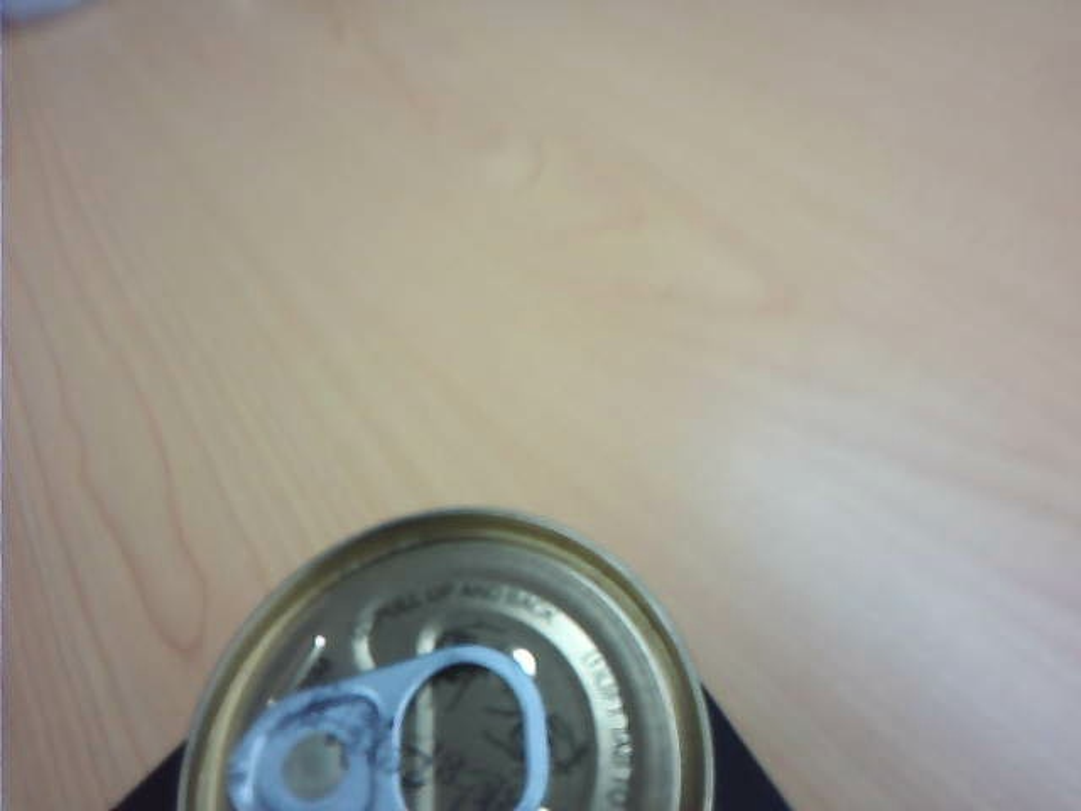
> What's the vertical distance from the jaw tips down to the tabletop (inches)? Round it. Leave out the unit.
4
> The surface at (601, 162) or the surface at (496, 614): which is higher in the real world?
surface at (496, 614)
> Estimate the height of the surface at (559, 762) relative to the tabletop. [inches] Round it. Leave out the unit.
4
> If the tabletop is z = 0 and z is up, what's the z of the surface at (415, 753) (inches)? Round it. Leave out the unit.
4
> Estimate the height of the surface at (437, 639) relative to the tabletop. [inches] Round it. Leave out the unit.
4
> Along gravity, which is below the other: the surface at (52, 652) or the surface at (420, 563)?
surface at (52, 652)
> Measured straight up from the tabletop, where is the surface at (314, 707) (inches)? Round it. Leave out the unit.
4
